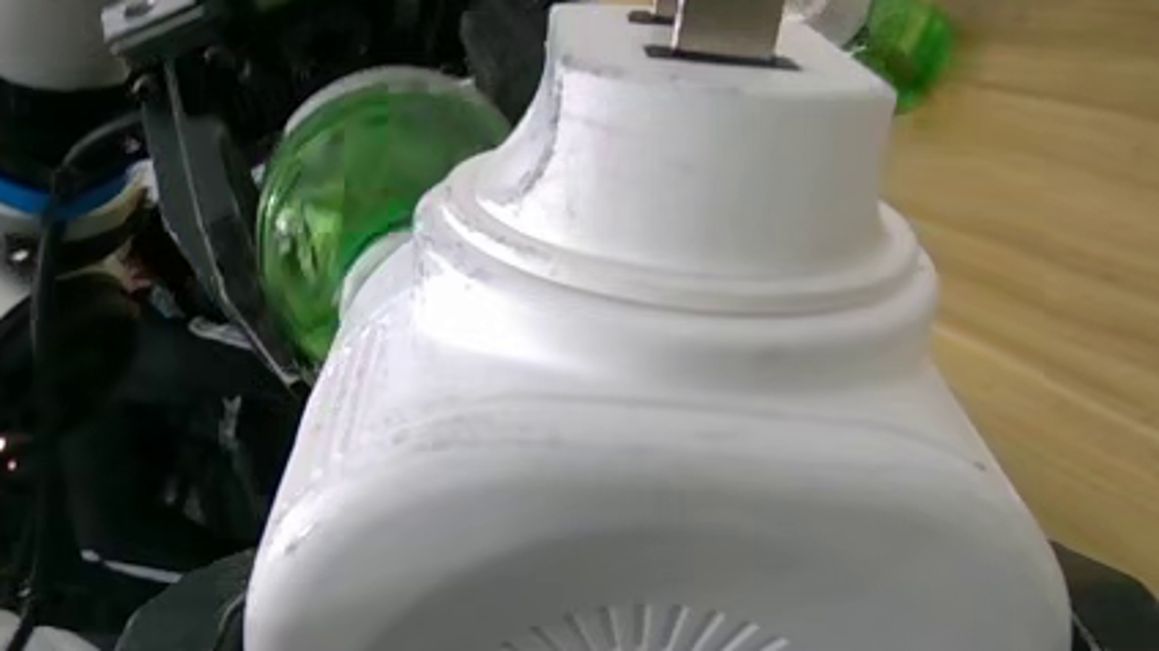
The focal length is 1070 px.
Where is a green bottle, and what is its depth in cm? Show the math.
Position in the image: (375, 138)
Endpoints: (265, 289), (441, 75)
Size in pixels = sqrt((441 - 265)^2 + (289 - 75)^2) = 277 px
Physical size ≈ 4.4 cm
Depth = focal length * physical size / size in pixels = 1070 * 4.4 / 277 = 17.0 cm
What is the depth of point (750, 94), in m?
0.06
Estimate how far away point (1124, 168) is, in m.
0.32
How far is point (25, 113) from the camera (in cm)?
27.6
